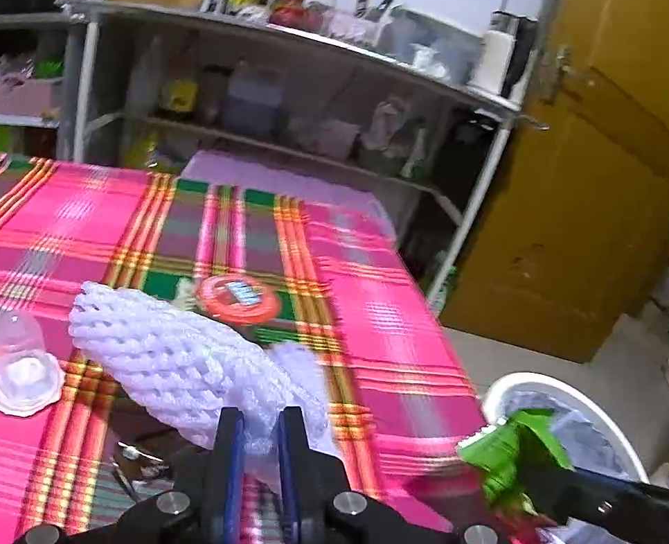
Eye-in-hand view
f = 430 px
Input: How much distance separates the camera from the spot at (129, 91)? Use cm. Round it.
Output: roughly 106 cm
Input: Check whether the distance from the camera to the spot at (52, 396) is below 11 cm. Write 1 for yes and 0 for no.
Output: 0
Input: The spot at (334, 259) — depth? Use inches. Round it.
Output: roughly 16 in
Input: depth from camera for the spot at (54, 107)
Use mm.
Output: roughly 792 mm
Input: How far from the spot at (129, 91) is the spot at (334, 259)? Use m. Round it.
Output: roughly 1.02 m
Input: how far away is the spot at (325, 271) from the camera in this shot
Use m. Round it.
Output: roughly 0.38 m
